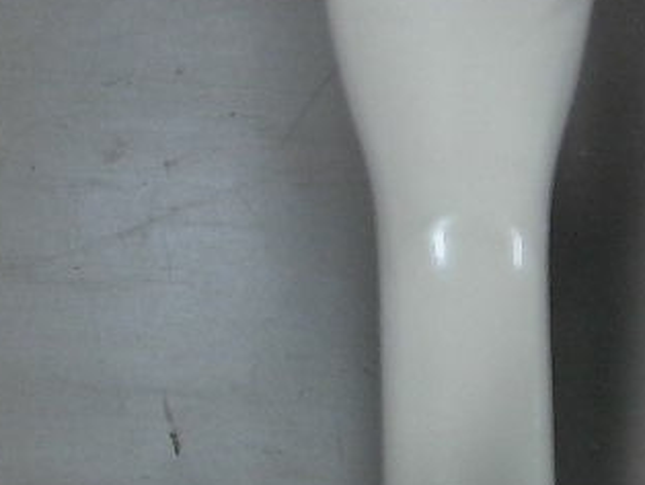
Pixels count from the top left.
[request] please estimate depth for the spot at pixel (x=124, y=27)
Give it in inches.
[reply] About 13.7 in from the camera.
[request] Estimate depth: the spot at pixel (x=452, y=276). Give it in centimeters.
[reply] 13.7 cm.
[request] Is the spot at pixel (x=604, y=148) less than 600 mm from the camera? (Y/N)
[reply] Y
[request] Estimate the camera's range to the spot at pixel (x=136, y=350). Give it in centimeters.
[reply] Maybe 37.4 cm.
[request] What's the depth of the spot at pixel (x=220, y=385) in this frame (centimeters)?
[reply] I'd estimate 37.5 cm.
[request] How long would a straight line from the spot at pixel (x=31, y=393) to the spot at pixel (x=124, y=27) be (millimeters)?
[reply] It's about 146 mm.
